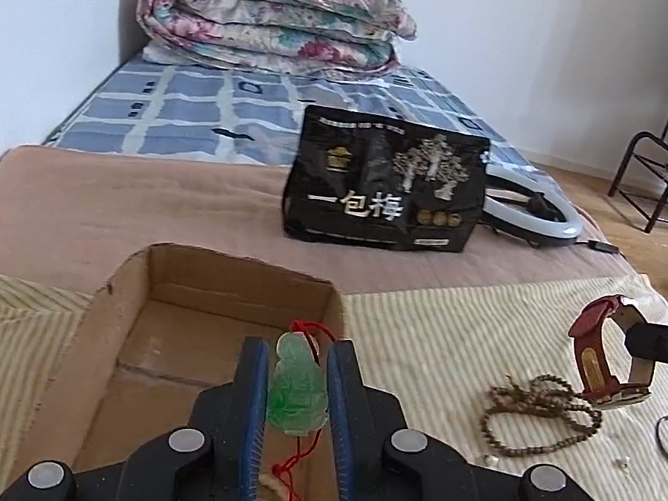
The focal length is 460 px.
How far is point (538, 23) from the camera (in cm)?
158.4
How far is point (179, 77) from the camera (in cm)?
103.8
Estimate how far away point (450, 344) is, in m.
0.416
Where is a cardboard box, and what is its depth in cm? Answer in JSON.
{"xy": [166, 329], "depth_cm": 36.4}
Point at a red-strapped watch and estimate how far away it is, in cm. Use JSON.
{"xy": [603, 390], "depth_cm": 16.5}
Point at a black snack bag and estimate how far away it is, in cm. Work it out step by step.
Position in the image: (381, 182)
Edge pixels: (376, 245), (396, 119)
Span in pixels = √((396 - 376)² + (245 - 119)²) = 128 px
True span ≈ 14.8 cm
Distance from the camera = focal length · true span / span in pixels = 460 · 14.8 / 128 = 53.2 cm
